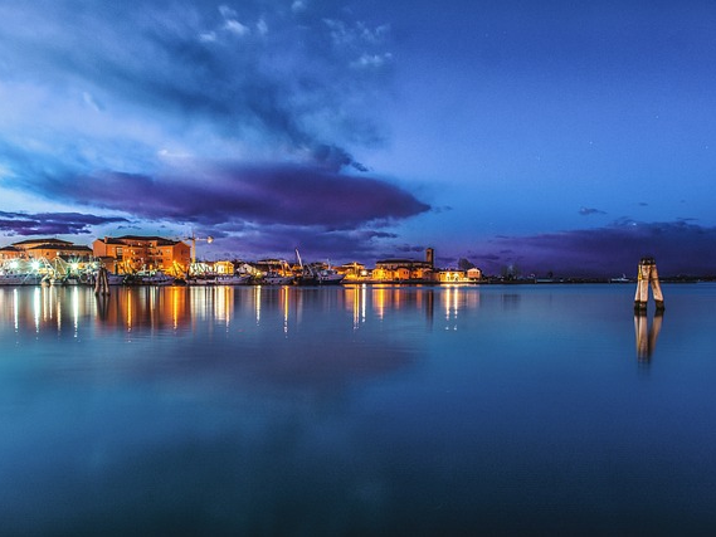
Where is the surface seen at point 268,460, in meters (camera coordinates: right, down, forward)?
(-1.20, 2.60, 6.70)

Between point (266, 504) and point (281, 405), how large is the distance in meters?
4.21

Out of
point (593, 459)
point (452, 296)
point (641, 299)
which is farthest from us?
point (452, 296)

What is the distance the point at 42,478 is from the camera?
20.1ft

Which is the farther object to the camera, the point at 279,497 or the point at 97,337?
the point at 97,337

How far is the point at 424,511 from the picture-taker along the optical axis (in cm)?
524

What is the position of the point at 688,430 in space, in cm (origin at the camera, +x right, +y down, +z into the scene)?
(559, 275, 842)

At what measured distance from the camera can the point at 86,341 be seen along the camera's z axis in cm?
1883

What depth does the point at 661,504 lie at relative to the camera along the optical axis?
5.50 meters

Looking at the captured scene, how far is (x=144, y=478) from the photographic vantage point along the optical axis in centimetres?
613

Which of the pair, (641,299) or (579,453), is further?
(641,299)

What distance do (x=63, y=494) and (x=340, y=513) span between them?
3.22 metres

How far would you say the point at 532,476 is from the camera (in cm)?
626

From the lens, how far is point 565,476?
6278mm

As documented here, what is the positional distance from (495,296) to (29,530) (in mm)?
73504

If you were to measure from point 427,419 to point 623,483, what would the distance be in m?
3.37

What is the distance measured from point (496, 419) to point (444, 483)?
10.7ft

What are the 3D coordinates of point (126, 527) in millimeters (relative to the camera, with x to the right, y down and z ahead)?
(-2299, 2576, 4927)

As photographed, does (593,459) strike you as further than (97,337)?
No

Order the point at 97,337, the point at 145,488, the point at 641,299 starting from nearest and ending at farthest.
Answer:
the point at 145,488 < the point at 97,337 < the point at 641,299

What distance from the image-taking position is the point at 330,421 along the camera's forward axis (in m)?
8.54

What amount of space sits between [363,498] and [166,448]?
10.8ft

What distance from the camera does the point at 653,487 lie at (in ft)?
19.6
